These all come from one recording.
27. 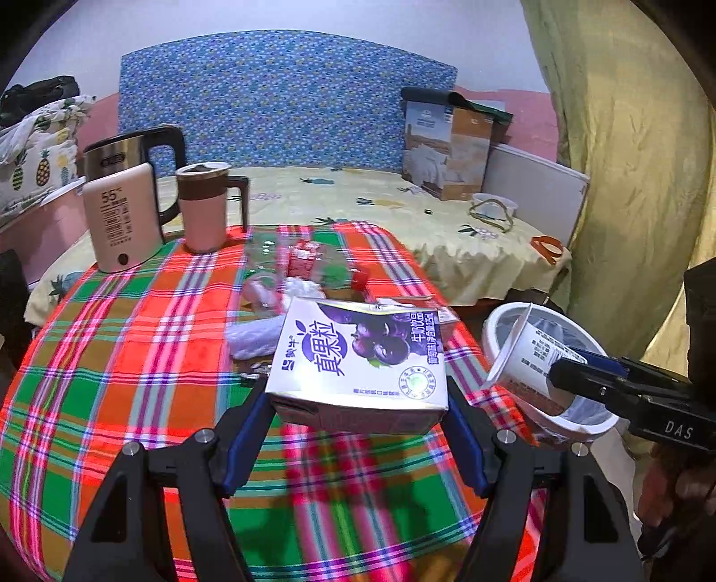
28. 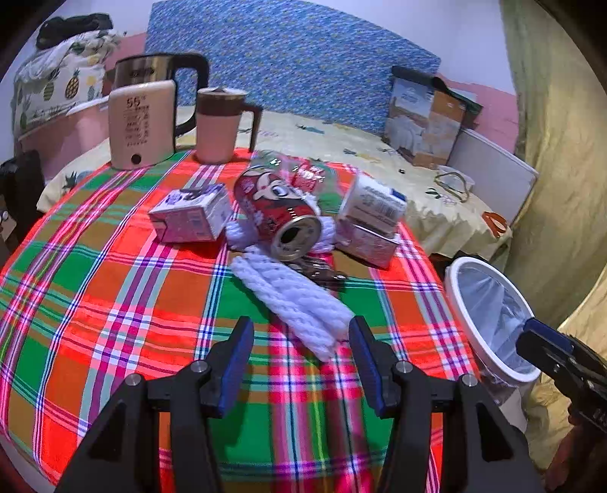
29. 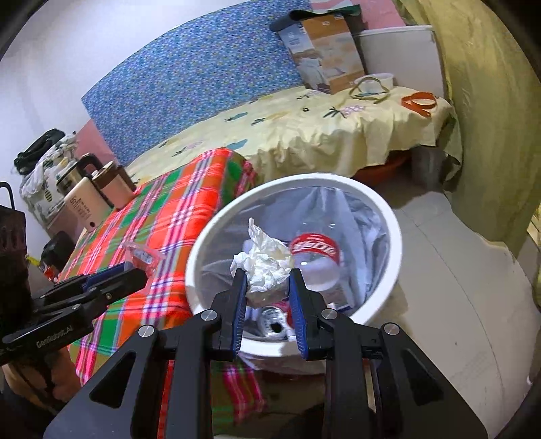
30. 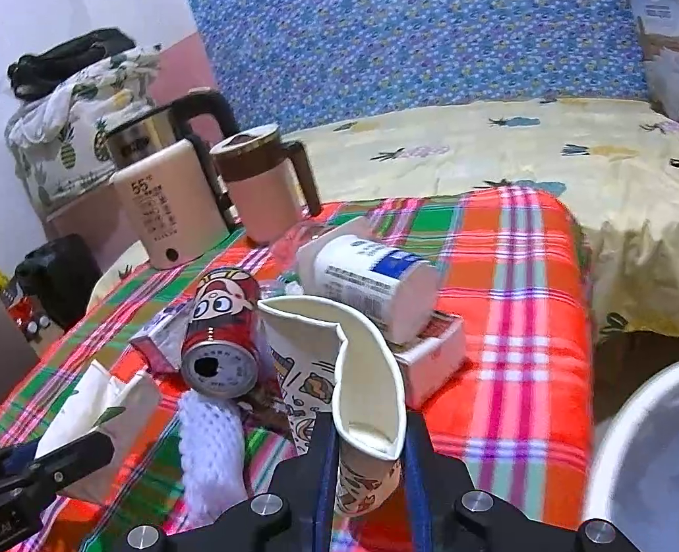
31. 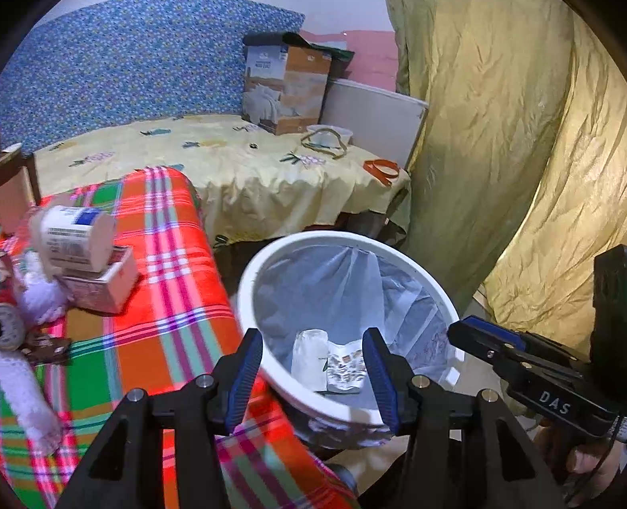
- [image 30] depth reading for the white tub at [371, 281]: 21.1 centimetres
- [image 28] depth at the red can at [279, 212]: 17.6 centimetres
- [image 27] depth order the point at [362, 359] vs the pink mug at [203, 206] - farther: The pink mug at [203, 206]
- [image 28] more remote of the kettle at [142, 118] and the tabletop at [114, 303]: The kettle
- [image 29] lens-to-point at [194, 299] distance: 20.1 centimetres
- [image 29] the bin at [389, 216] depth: 18.8 centimetres
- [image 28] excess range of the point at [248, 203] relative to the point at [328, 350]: 4.2 centimetres
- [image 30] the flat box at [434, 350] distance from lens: 21.7 centimetres
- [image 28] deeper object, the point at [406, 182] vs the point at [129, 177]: The point at [406, 182]
